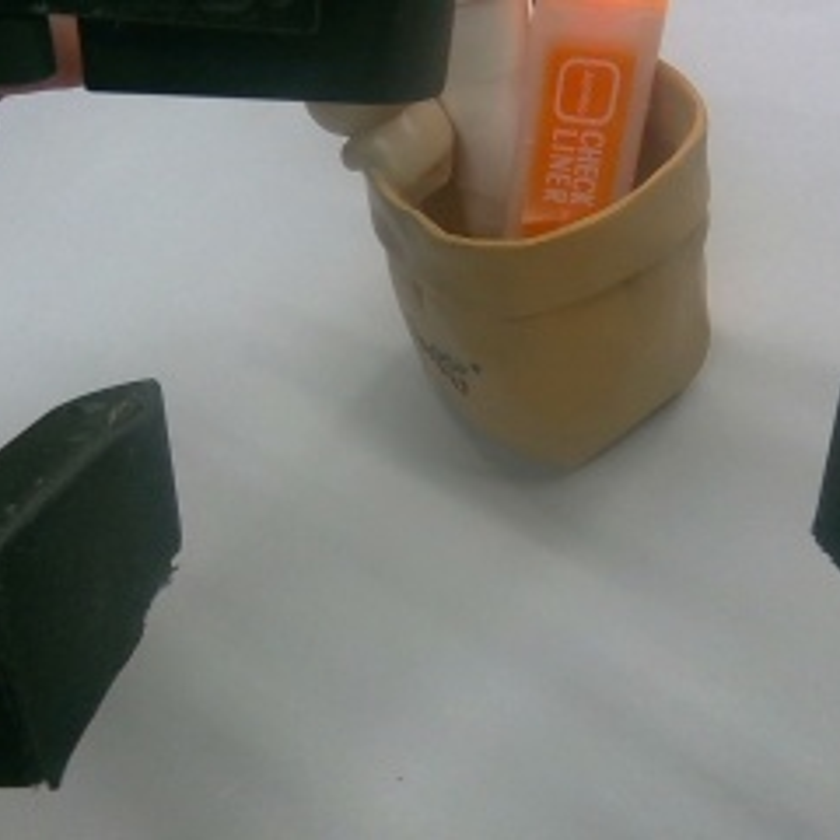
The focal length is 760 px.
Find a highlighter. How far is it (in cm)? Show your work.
Pixel: (589, 36)
Edge pixels: (524, 111), (642, 124)
Span in the image = √((642 - 524)² + (124 - 111)²) = 119 px
Physical span ≈ 2.4 cm
Depth = focal length · physical span / span in the image = 760 · 2.4 / 119 = 15.3 cm
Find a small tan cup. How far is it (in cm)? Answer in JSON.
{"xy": [561, 327], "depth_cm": 15.4}
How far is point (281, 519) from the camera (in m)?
0.210
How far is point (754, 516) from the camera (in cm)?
17.7
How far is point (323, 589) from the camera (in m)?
0.194
